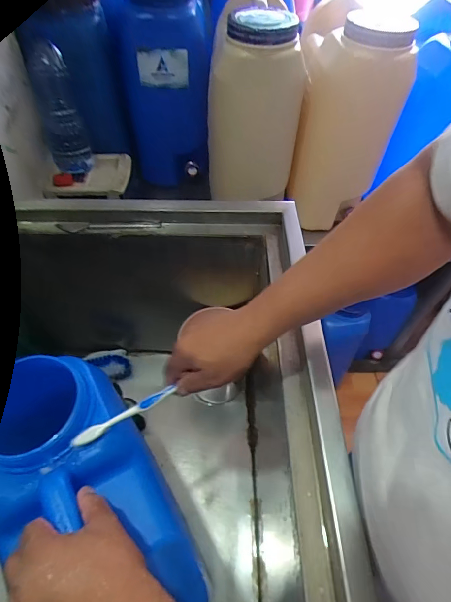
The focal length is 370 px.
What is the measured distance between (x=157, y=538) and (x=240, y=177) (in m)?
0.71

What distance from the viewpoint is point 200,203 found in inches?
23.48

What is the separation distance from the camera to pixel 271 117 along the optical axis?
725 mm

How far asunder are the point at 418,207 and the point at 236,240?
1.056 feet

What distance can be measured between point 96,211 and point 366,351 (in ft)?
3.50

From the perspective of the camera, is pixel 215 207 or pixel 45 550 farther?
pixel 215 207

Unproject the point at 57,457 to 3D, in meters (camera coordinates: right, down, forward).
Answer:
(-0.170, 0.159, 0.380)

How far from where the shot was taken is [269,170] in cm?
84.3

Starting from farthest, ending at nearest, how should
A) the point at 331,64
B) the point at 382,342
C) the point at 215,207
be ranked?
the point at 382,342
the point at 331,64
the point at 215,207

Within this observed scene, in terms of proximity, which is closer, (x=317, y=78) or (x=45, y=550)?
(x=45, y=550)

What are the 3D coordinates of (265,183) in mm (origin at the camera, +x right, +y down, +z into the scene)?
(93, -274, 870)

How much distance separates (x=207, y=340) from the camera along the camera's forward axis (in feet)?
1.26

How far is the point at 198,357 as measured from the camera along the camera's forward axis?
0.38 metres

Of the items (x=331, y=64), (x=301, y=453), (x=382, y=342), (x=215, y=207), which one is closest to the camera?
(x=301, y=453)

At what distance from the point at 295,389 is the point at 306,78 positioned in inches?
22.53

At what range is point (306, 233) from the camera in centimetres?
91.0

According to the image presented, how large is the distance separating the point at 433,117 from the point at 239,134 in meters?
0.38

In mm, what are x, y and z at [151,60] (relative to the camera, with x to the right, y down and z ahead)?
(-148, -482, 750)

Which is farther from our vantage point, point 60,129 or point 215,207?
point 60,129

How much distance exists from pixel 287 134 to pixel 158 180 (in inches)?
14.64

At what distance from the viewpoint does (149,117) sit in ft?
2.79

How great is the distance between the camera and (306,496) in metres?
0.38

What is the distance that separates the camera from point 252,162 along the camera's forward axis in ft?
2.67
